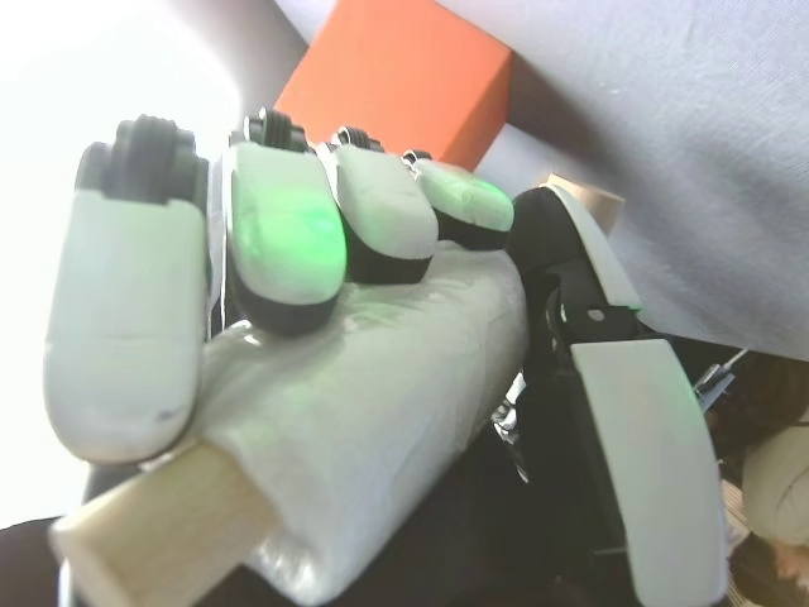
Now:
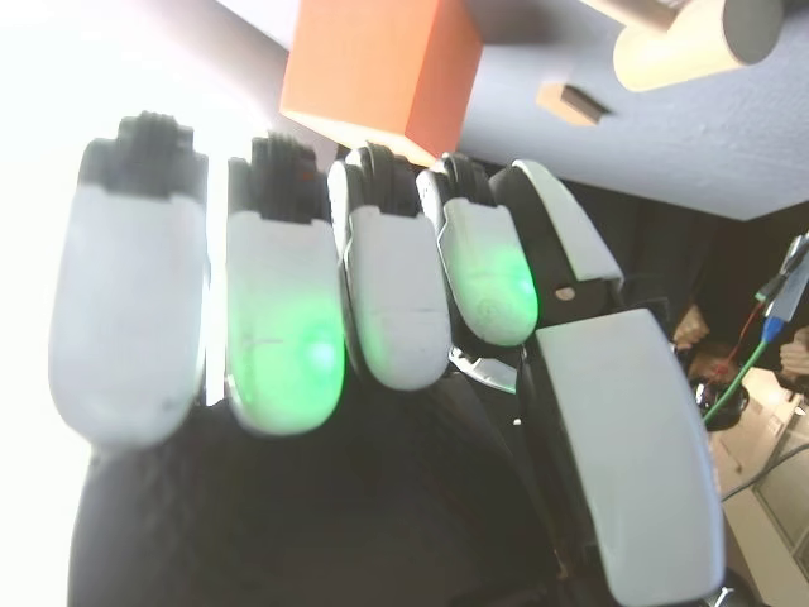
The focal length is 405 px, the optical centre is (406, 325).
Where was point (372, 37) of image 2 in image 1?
[397, 86]
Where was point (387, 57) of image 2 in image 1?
[407, 117]
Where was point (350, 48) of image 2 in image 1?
[368, 87]
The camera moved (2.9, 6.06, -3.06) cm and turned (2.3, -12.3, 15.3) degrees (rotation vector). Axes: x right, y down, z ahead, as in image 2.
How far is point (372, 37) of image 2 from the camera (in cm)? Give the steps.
In image 1: (397, 86)
Lens distortion: too large to triangulate
Estimated depth ≈ 24.0 cm
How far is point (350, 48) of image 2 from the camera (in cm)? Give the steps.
In image 1: (368, 87)
Lens distortion: too large to triangulate
Estimated depth ≈ 24.7 cm
